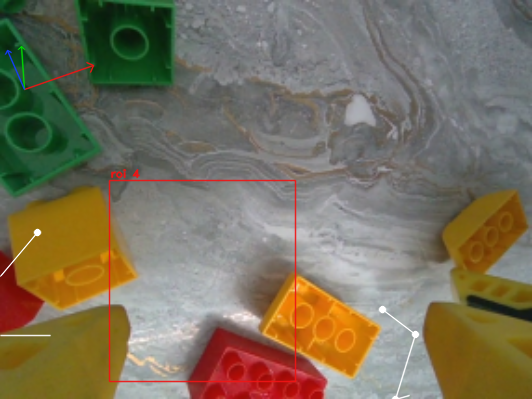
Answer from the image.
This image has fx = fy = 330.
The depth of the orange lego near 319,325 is 16.7 centimeters.
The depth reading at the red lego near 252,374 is 15.3 centimeters.
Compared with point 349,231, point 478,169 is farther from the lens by 3.9 centimeters.
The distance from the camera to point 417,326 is 22.0 centimeters.
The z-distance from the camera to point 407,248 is 20.9 centimeters.
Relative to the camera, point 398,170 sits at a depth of 20.0 centimeters.
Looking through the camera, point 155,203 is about 14.7 centimeters away.
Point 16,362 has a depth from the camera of 7.2 centimeters.
